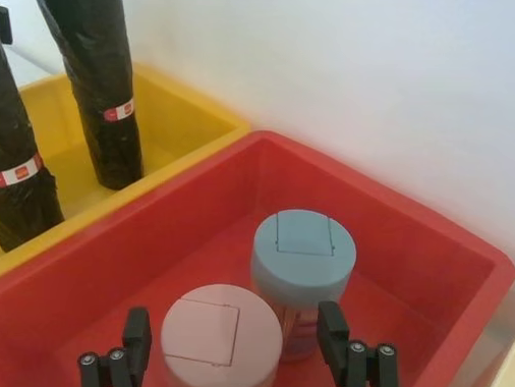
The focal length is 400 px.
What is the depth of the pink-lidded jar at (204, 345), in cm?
15.7
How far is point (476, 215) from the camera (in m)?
0.227
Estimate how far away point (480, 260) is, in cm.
21.1
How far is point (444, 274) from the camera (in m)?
0.231
